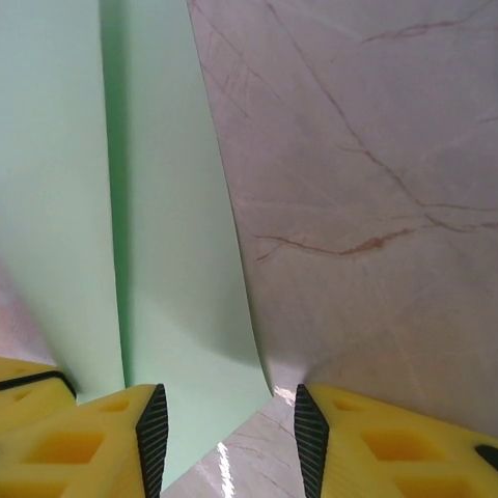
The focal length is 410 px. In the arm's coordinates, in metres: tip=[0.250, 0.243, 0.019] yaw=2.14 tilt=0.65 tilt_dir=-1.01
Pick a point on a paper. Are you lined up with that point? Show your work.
Paper: at (186, 329)
Going straight down, the gripper lands at: (255, 378)
Error right in the picture ≈ -0.022 m
Error up in the picture ≈ 0.006 m
Picture right, in the arm's axes = (cos(yaw), sin(yaw)) = (cos(2.14), sin(2.14)) = (-0.539, 0.842)
Picture up, in the arm's axes = (-sin(yaw), cos(yaw)) = (-0.842, -0.539)
Move = error right × picture right + error up × picture up = -0.022 × (-0.539, 0.842) + 0.006 × (-0.842, -0.539) = (0.007, -0.022) m
Goal = tip + move = (0.250, 0.243) + (0.007, -0.022) = (0.257, 0.221) m
Distance to move = √(0.007² + (-0.022)²) = 0.023 m
Lined up (within 0.02 m)? 0.023 ≥ 0.02, so no
